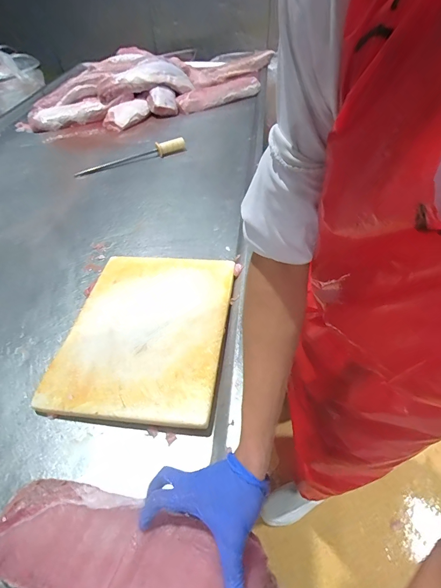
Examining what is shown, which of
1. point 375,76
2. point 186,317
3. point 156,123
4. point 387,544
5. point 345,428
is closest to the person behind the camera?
point 375,76

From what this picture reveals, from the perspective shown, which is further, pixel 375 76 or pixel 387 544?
pixel 387 544

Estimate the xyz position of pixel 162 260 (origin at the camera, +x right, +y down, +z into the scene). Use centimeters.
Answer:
(-13.9, -7.9, 77.9)

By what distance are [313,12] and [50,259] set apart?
2.637 feet

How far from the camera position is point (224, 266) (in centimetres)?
74.1

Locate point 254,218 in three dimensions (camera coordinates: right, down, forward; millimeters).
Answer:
(35, -80, 345)

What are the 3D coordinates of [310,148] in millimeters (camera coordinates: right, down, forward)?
(75, -121, 271)

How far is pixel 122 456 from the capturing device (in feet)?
1.669

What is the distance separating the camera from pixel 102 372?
582 millimetres

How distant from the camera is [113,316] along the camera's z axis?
67.2 cm

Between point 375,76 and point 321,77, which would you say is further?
point 321,77

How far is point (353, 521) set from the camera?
3.776 feet

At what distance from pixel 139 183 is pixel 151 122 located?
0.575m

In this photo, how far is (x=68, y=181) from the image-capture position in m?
1.145

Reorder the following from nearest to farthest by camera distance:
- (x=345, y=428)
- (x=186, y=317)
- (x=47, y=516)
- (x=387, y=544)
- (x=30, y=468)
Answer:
1. (x=47, y=516)
2. (x=30, y=468)
3. (x=345, y=428)
4. (x=186, y=317)
5. (x=387, y=544)

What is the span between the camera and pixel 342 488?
800 millimetres

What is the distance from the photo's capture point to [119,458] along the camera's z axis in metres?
0.507

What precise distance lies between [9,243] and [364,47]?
3.131ft

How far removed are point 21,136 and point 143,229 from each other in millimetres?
1001

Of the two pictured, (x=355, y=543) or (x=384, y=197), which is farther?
(x=355, y=543)

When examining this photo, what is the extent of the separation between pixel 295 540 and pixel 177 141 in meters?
1.490

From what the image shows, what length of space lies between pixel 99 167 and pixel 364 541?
1587 millimetres

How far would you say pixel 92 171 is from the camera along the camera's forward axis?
1.152m
